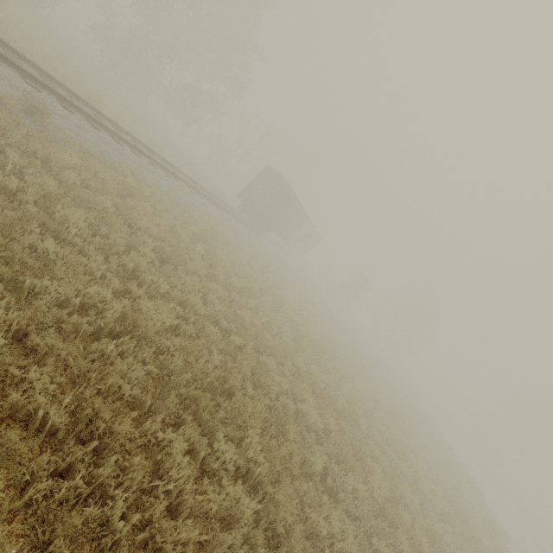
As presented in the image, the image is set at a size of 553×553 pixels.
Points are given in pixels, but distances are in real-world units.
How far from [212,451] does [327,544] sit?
2.67m

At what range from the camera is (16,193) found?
5.29 m

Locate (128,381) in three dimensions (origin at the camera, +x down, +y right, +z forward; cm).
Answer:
(152, -215, 401)

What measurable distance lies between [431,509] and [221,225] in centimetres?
1591

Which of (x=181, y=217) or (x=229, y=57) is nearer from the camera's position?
(x=181, y=217)

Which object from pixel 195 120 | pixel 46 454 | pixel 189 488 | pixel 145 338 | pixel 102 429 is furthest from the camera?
pixel 195 120

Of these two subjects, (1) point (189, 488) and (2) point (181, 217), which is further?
(2) point (181, 217)

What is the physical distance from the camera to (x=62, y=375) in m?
3.63

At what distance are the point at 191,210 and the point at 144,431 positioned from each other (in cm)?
1090

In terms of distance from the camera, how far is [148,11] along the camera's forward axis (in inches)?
870

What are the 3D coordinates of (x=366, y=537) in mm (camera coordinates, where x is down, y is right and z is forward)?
(5613, 1939, 5938)

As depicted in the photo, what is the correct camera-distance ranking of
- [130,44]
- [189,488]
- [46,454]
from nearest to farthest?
[46,454], [189,488], [130,44]

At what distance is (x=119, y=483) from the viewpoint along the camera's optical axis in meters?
3.04

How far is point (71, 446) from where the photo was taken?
10.3ft

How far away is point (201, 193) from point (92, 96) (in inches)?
260

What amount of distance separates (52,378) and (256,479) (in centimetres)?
333

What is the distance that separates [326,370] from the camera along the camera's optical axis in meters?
12.4

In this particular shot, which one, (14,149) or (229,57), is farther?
(229,57)

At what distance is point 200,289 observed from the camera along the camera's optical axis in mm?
8281
